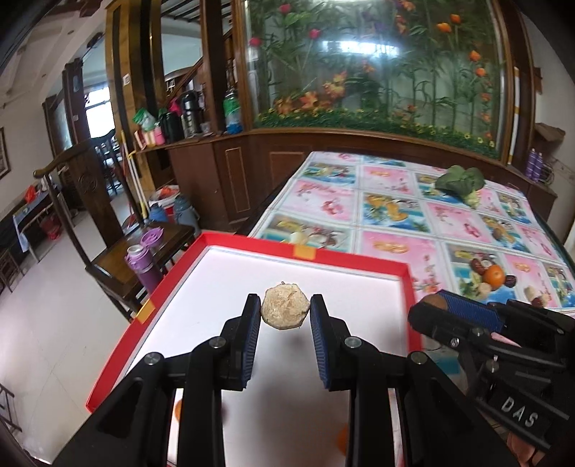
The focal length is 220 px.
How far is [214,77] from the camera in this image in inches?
43.10

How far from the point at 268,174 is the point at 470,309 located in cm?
144.4

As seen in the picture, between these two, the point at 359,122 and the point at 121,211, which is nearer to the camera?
the point at 359,122

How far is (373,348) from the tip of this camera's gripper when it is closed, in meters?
0.068

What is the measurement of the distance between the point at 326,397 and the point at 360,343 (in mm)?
106

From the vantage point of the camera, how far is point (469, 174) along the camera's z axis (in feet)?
1.205

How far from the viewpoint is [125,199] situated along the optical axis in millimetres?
2436

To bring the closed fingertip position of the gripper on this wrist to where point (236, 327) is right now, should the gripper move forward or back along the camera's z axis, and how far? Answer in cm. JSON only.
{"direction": "back", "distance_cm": 4.3}

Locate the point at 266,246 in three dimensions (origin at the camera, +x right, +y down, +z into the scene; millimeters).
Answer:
(-22, 4, 261)

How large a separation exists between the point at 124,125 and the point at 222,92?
3.163 ft

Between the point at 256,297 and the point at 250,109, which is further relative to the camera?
the point at 250,109

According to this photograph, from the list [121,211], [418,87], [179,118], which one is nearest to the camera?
[418,87]

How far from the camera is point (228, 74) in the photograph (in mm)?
1157

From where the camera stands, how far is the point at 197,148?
1.252 m

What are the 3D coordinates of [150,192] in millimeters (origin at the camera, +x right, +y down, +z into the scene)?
(-1193, -454, 1674)

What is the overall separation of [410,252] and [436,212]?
0.162 meters

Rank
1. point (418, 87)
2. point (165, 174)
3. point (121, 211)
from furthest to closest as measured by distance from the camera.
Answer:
1. point (121, 211)
2. point (165, 174)
3. point (418, 87)

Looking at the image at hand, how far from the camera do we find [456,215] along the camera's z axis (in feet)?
1.138

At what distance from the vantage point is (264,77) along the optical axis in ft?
3.574

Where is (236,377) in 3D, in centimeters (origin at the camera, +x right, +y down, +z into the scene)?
(-1.6, 4.5, 6.4)

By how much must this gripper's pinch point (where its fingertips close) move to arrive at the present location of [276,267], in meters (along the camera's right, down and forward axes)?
(-0.010, -0.006, 0.125)

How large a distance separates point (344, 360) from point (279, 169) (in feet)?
4.609

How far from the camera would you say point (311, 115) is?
3.777ft

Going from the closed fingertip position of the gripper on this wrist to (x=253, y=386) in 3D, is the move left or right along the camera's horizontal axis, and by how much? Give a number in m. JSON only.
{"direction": "left", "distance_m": 0.025}

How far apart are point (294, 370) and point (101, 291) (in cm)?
165.5

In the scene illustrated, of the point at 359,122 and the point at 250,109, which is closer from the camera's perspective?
the point at 359,122

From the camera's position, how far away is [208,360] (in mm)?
65
